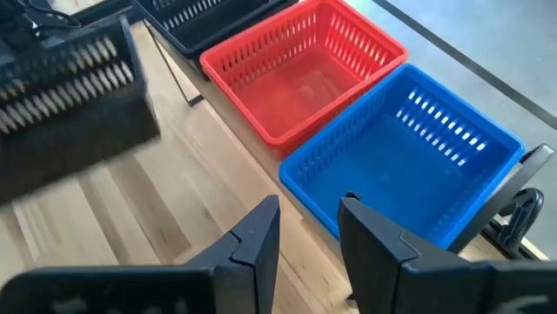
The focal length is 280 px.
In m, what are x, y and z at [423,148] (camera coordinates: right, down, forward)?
(0.136, -0.009, 0.273)

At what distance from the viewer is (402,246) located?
0.217ft

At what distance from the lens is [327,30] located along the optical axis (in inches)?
12.27

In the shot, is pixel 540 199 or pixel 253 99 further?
pixel 540 199

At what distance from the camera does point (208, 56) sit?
248 mm

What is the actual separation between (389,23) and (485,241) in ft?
5.744

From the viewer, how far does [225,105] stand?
302mm

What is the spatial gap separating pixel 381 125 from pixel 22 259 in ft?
1.600

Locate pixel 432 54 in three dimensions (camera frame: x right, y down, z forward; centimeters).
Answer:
(87.9, -61.3, 165.7)

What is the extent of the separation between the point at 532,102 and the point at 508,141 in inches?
69.68

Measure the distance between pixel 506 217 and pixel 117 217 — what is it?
54.4cm

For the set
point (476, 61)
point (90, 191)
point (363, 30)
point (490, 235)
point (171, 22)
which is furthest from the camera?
point (476, 61)

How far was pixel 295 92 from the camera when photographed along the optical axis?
0.991 ft

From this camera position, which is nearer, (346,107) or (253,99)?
(346,107)

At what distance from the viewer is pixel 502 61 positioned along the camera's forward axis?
5.364 feet

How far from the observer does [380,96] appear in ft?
0.829

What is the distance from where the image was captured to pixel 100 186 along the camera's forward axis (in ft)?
1.374

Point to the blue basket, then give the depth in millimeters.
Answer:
(405, 149), 276 millimeters
